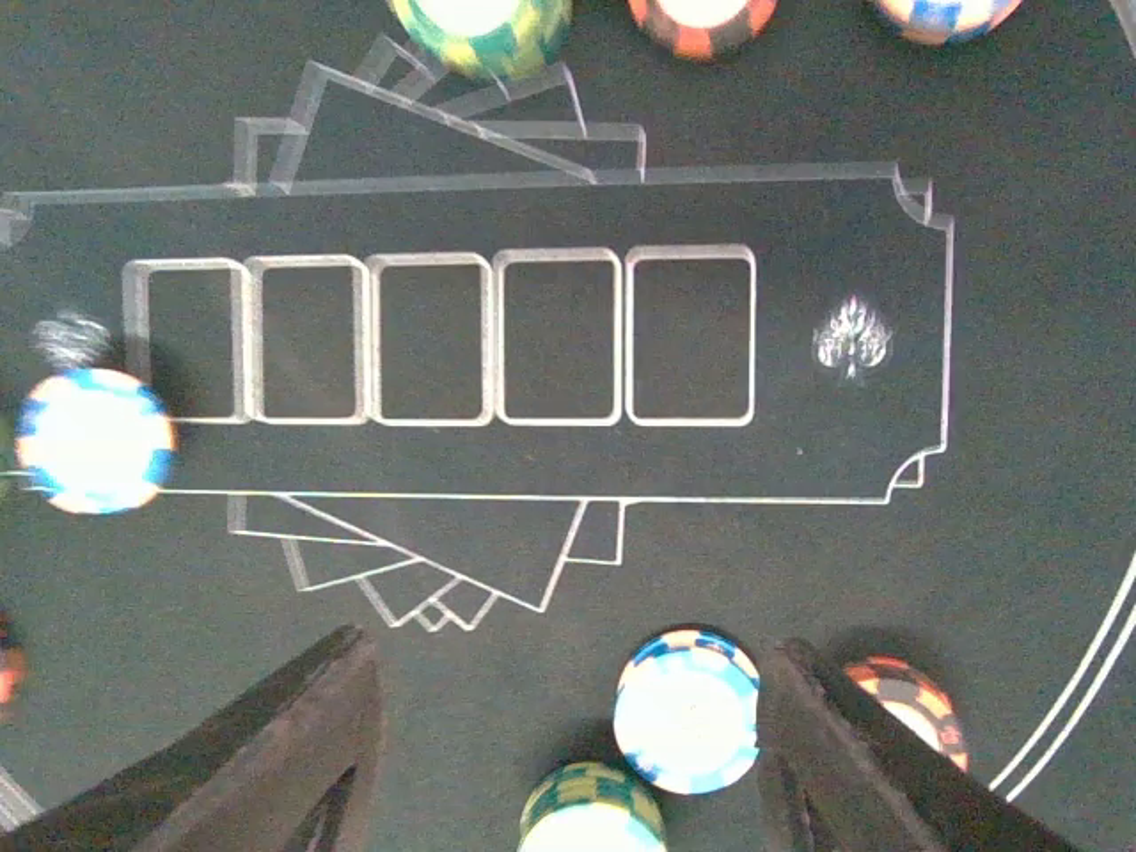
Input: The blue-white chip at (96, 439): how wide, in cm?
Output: 4.3
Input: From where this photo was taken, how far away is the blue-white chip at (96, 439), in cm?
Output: 18.8
